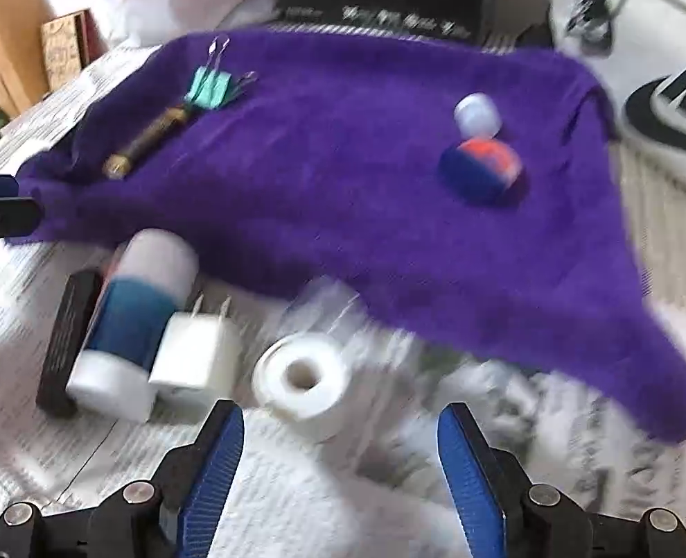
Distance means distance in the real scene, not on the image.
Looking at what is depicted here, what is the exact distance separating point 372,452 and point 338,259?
0.234 feet

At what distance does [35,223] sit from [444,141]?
9.04 inches

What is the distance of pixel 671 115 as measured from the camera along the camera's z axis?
199 millimetres

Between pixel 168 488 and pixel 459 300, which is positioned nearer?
pixel 168 488

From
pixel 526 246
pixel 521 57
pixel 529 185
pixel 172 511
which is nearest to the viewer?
pixel 172 511

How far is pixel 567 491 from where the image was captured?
128mm

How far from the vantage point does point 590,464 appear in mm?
133

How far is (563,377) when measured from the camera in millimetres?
156

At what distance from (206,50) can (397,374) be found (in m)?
0.306

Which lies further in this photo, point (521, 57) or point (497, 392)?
point (521, 57)

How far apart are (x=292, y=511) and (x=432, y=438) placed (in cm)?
5.7

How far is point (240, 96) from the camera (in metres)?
0.293

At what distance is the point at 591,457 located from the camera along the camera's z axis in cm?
13.4

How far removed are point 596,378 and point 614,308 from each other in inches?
1.31

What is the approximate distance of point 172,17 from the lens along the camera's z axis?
360mm

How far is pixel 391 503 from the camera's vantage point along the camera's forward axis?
0.437 feet

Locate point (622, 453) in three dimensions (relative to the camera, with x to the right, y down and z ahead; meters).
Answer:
(0.111, 0.067, 0.132)

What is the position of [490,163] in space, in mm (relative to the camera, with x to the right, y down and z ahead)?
(74, -59, 201)

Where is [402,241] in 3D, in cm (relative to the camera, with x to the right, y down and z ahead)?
(2.8, -1.8, 19.9)

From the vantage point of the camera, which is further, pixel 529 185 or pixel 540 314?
pixel 529 185

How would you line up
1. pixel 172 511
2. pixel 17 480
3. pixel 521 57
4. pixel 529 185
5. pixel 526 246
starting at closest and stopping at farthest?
pixel 172 511
pixel 17 480
pixel 526 246
pixel 529 185
pixel 521 57

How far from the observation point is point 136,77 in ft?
0.922

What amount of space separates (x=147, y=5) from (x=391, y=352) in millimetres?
427
